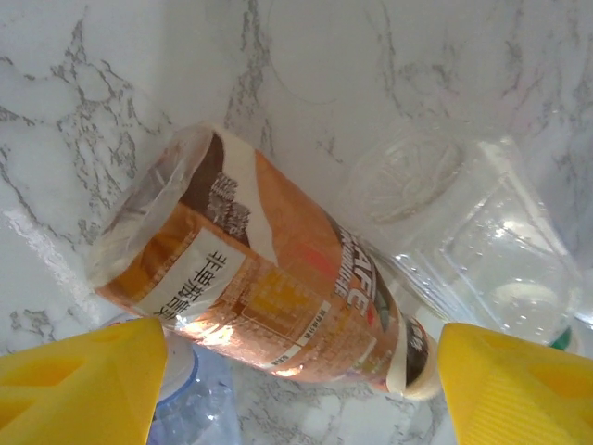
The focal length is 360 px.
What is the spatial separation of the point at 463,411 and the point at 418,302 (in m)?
0.130

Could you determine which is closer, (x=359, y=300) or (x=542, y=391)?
(x=542, y=391)

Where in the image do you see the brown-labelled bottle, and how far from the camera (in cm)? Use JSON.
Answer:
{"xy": [278, 296], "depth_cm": 9.6}

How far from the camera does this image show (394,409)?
8.77 inches

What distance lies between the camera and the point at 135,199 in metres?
0.105

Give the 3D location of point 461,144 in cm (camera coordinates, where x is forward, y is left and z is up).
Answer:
(17.6, -8.1, 3.7)

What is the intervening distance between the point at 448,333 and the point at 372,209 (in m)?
0.095

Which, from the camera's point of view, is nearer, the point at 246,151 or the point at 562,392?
the point at 562,392

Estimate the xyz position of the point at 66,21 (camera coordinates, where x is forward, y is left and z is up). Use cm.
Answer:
(11.0, 7.0, 6.1)

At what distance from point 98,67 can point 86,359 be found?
0.303ft

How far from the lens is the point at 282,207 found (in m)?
0.100

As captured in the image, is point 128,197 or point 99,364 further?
point 128,197

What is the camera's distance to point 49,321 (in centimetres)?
13.5

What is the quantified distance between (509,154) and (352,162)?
9.1 cm

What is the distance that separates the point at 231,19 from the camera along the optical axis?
0.125 m

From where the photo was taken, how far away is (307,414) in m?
0.198

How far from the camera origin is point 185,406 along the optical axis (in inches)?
5.02

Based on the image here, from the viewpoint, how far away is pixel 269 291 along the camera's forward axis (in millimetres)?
94
